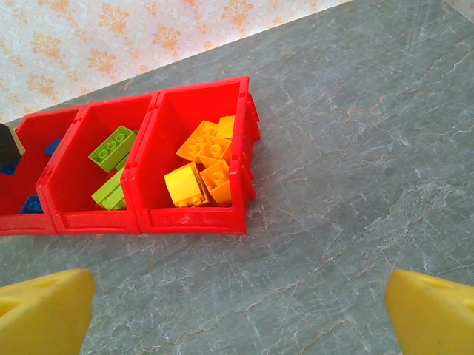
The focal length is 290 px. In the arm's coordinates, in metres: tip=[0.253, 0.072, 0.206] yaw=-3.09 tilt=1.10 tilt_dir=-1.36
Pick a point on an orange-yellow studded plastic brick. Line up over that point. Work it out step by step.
Orange-yellow studded plastic brick: at (206, 129)
Where the gripper would land: (311, 344)
Gap right in the image ≈ -0.102 m
Gap up in the image ≈ 0.255 m
Image right, in the arm's axes = (cos(yaw), sin(yaw)) = (cos(-3.09), sin(-3.09)) = (-0.999, -0.052)
Image up, in the arm's axes = (-sin(yaw), cos(yaw)) = (0.052, -0.999)
Move = gap right · image right + gap up · image up = -0.102 · (-0.999, -0.052) + 0.255 · (0.052, -0.999) = (0.115, -0.249) m
Target = tip + move = (0.253, 0.072) + (0.115, -0.249) = (0.368, -0.177) m
Length of the move = √(0.115² + (-0.249)²) = 0.274 m
Lined up before moving (within 0.02 m)? 0.274 ≥ 0.02, so no
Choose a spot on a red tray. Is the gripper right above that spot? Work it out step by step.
Red tray: at (183, 106)
Where the gripper would land: (311, 344)
Gap right in the image ≈ -0.122 m
Gap up in the image ≈ 0.272 m
Image right, in the arm's axes = (cos(yaw), sin(yaw)) = (cos(-3.09), sin(-3.09)) = (-0.999, -0.052)
Image up, in the arm's axes = (-sin(yaw), cos(yaw)) = (0.052, -0.999)
Move = gap right · image right + gap up · image up = -0.122 · (-0.999, -0.052) + 0.272 · (0.052, -0.999) = (0.136, -0.265) m
Target = tip + move = (0.253, 0.072) + (0.136, -0.265) = (0.389, -0.193) m
Length of the move = √(0.136² + (-0.265)²) = 0.298 m
Lined up (within 0.02 m)? 0.298 ≥ 0.02, so no
